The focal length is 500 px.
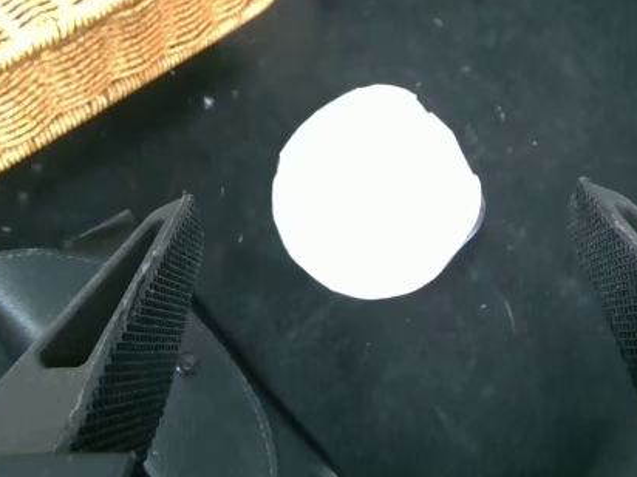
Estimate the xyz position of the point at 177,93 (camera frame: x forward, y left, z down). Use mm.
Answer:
(269, 75, -78)

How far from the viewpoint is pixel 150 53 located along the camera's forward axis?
9.95 inches

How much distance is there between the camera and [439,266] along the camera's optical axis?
255mm

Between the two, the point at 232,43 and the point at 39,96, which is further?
the point at 232,43

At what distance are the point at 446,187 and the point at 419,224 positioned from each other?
0.023 metres

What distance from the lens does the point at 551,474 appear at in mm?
240

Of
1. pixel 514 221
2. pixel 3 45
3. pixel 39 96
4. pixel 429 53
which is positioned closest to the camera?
pixel 3 45

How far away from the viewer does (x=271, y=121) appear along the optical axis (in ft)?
0.896

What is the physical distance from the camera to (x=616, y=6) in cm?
34.3

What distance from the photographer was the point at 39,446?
0.067m

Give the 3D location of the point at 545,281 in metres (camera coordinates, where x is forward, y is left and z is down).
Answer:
(0.271, -0.126, 0.024)

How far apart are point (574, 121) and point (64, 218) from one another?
0.978 feet

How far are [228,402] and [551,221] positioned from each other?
20.3 centimetres

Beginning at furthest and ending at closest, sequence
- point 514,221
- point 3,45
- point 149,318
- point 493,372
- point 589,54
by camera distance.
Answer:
point 589,54 > point 514,221 > point 493,372 > point 3,45 > point 149,318

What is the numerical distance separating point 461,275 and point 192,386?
0.479 feet

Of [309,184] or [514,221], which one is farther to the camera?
[514,221]

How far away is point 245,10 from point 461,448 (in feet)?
0.847

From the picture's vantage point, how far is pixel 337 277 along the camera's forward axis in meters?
0.251

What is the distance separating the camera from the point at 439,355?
25.0 cm

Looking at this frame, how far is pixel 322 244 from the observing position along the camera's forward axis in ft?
0.818

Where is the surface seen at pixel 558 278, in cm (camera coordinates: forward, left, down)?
(27.3, -13.5, 2.3)

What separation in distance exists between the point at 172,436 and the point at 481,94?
0.251 meters

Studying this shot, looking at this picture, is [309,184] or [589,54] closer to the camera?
[309,184]
